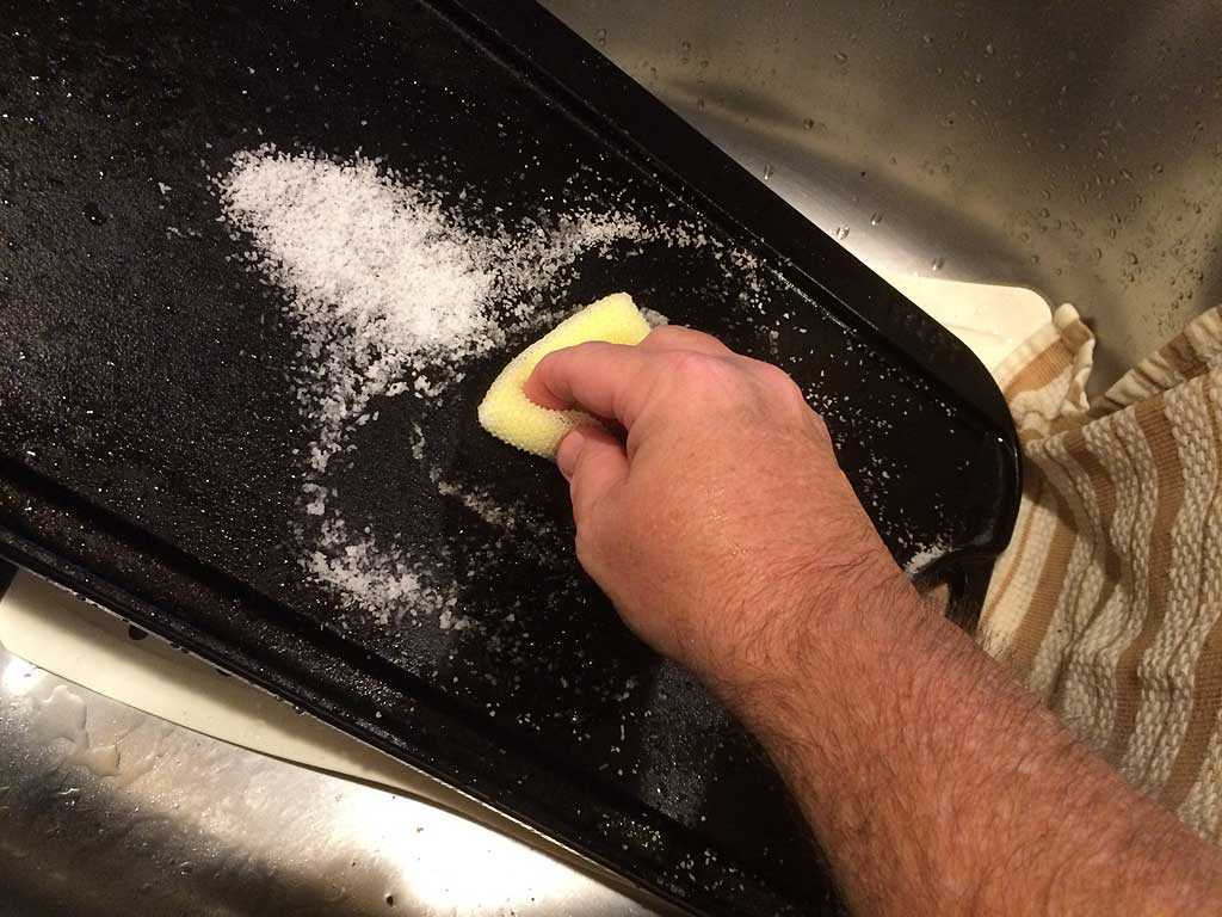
Operator: How far is the yellow sponge at (510, 383) from me, looking through this camera?
Robot: 19 inches
